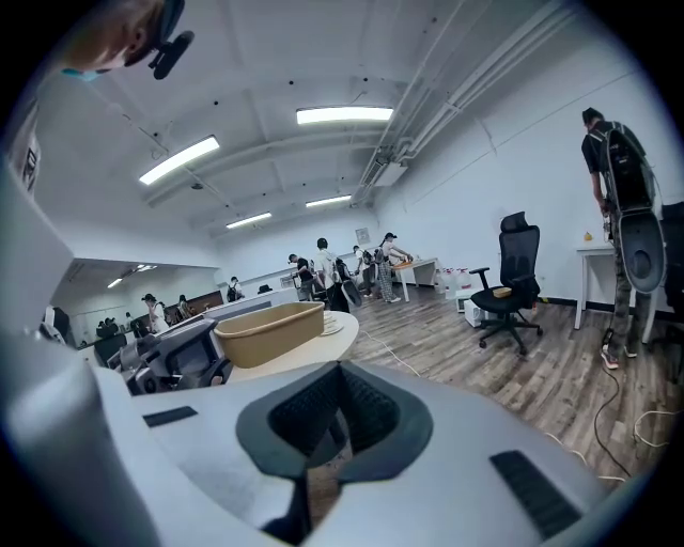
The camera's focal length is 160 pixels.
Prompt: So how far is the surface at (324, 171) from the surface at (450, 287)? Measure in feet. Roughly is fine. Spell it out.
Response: twelve feet

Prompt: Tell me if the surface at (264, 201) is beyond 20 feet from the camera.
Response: no

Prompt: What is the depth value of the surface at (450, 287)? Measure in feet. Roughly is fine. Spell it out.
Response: eight feet

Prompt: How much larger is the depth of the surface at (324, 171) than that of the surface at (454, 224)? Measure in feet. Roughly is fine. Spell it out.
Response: three feet

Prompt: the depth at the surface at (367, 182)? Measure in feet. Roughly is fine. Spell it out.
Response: twelve feet

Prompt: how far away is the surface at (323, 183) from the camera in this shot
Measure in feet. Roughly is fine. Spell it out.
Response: thirteen feet

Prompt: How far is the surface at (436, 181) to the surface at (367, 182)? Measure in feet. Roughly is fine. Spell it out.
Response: six feet

